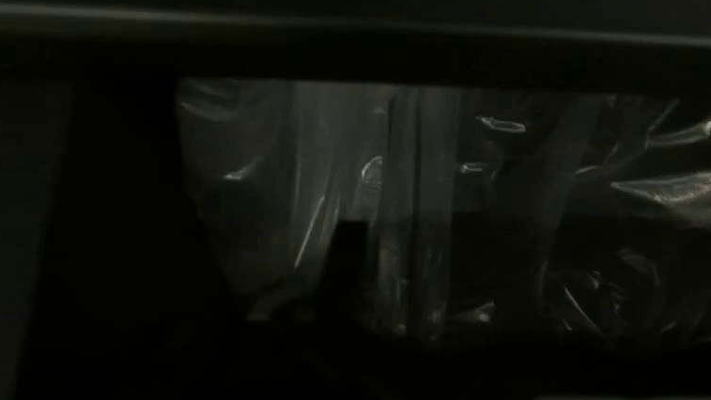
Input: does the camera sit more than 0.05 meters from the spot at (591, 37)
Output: yes
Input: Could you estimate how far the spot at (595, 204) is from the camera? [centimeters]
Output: About 50.8 centimeters from the camera.
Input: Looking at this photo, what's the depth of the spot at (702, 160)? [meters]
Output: Maybe 0.513 meters.
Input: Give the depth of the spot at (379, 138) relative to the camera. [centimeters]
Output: I'd estimate 49.2 centimeters.
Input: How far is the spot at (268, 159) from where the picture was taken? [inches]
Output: Looks like 9.3 inches.
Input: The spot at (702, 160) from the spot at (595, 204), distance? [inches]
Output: My estimate is 3.7 inches.
